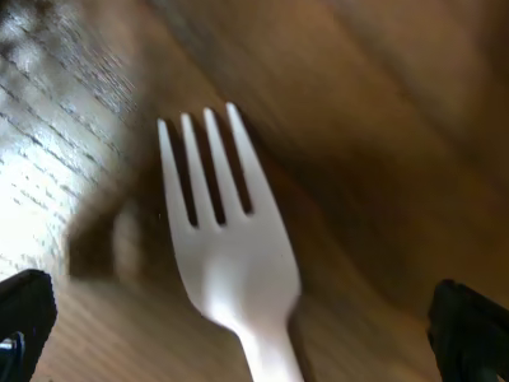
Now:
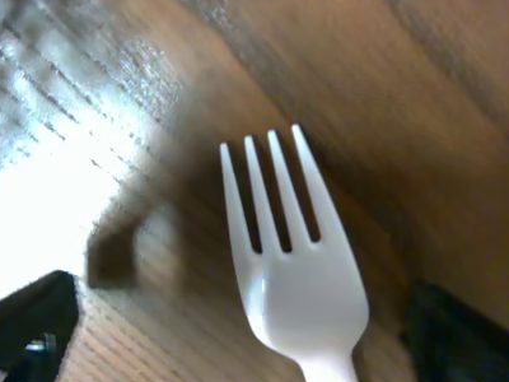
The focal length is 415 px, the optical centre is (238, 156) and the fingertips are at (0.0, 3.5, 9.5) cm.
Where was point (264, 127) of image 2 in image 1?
[201, 106]
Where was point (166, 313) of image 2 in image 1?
[131, 306]
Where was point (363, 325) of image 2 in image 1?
[294, 292]
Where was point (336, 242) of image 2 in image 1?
[267, 213]
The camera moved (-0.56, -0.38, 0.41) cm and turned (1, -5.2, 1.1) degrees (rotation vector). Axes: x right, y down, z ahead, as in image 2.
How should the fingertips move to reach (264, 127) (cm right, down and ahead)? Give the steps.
In image 1: (201, 106)
Lens distortion: small
With the camera's turn undone = (201, 106) rotated by (-1, 5.2, -1.1) degrees = (238, 114)
Shift in x = 238 - 264 = -26 px
Pixels from centre = 238 - 238 = 0 px
Depth = (focal length * move right - pixels from centre * move ahead) / shift = (415 * (-0.56) - 0 * 0.41) / (-26) = (-232.4 - 0) / (-26) = -232.4 / (-26) = 8.9 cm
Right of the camera = (x - centre x) * depth / focal length = (264 - 238) * 8.9 / 415 = 0.6 cm
Down from the camera = (y - centre y) * depth / focal length = (127 - 156) * 8.9 / 415 = -0.6 cm
From the fingertips = (right, down, depth) - fingertips = (0.6, -0.6, 8.9) - (0.0, 3.5, 9.5) = (0.6, -4.1, -0.6) cm
If I closed now, would that point be between the fingertips? no
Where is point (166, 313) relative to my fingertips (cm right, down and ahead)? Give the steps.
In image 1: (131, 306)
Lens distortion: small
With the camera's turn undone = (131, 306) rotated by (-1, 5.2, -1.1) degrees = (173, 313)
Shift in x = 173 - 166 = 7 px, too small to triangulate
Estimated depth: about 10.5 cm
Right of the camera = (x - centre x) * depth / focal length = (166 - 238) * 10.5 / 415 = -1.8 cm
Down from the camera = (y - centre y) * depth / focal length = (313 - 156) * 10.5 / 415 = 4.0 cm
From the fingertips = (right, down, depth) - fingertips = (-1.8, 4.0, 10.5) - (0.0, 3.5, 9.5) = (-1.8, 0.5, 1.0) cm
If I closed now, would that point be between the fingertips? maybe
